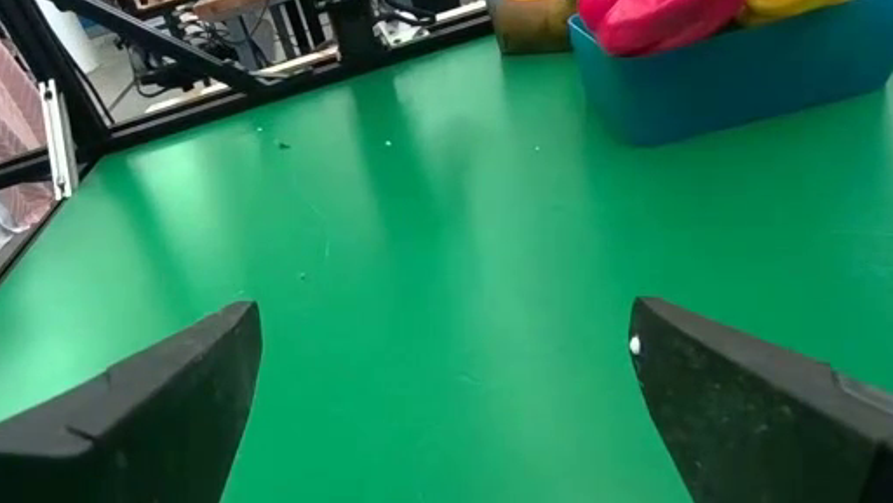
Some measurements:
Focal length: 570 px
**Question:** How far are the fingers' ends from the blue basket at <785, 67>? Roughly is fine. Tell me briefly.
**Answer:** 0.38 meters in a straight line.

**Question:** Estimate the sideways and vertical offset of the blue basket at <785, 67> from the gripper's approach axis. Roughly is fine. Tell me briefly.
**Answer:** Go 0.25 meters right and 0.03 meters up.

